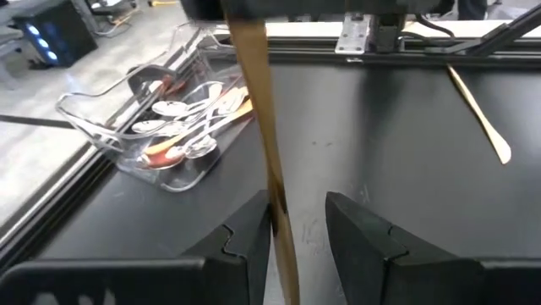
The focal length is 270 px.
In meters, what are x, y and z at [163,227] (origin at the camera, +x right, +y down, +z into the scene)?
(-0.123, 0.081, 0.307)

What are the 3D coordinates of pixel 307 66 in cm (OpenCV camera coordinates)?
(6.3, -16.2, 50.2)

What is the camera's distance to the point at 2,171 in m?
1.721

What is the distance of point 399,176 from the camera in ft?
1.021

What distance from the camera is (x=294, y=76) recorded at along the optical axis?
48.5 centimetres

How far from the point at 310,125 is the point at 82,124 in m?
0.278

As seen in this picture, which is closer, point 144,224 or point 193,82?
point 144,224

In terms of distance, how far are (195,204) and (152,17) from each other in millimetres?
3825

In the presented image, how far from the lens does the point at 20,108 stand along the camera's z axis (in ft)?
7.371

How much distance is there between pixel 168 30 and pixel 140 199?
10.405 feet

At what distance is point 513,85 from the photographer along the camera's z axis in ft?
1.288

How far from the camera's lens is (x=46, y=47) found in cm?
253.6

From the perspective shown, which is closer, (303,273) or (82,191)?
(303,273)

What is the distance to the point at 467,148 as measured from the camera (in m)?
0.326

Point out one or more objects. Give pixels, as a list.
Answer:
- slim gold knife [263,127]

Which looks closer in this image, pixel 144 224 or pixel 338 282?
pixel 338 282

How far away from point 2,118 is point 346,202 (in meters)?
3.036

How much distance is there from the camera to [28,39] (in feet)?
8.228
